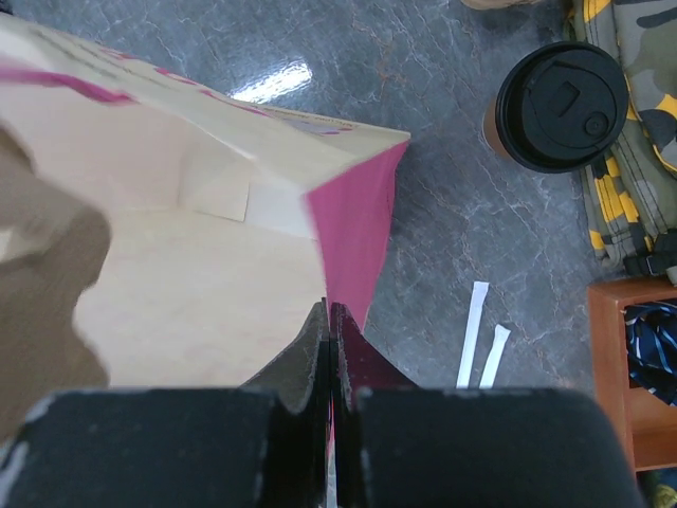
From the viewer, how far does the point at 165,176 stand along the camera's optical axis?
24.5 cm

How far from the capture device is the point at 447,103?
37.9cm

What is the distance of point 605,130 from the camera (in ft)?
0.926

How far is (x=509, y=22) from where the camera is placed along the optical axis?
36.3 centimetres

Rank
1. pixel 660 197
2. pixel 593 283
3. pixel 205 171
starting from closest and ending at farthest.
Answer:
pixel 205 171 < pixel 660 197 < pixel 593 283

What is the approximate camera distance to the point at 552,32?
0.363 metres

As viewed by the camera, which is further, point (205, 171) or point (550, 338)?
point (550, 338)

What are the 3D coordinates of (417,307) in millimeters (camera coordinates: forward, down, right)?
(418, 53, 81)

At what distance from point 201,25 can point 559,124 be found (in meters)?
0.315

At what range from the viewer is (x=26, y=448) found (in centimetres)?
3.1

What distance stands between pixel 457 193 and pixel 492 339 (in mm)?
153

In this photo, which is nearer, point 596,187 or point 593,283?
point 596,187

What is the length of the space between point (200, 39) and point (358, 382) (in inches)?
15.49

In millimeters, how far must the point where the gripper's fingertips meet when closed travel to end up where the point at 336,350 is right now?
49

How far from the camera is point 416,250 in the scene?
0.407 metres

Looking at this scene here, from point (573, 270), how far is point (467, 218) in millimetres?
119

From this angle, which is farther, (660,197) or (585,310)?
(585,310)

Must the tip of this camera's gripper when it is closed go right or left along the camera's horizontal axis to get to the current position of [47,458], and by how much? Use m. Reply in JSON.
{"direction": "left", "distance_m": 0.020}

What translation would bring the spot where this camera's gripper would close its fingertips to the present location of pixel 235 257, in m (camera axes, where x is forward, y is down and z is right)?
(0.105, -0.019, -0.060)

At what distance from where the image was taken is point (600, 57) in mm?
272

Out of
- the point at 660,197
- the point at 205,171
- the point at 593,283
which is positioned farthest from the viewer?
the point at 593,283

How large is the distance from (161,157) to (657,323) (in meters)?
0.427

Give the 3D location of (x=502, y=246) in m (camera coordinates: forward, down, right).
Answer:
(0.402, -0.009, 0.162)

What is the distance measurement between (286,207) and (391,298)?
0.191 m

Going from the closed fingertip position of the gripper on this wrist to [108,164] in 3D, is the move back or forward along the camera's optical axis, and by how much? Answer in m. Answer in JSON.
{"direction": "forward", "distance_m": 0.065}

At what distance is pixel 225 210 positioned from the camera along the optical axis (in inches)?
10.44

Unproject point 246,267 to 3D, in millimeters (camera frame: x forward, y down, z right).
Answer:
(252, 7, -54)
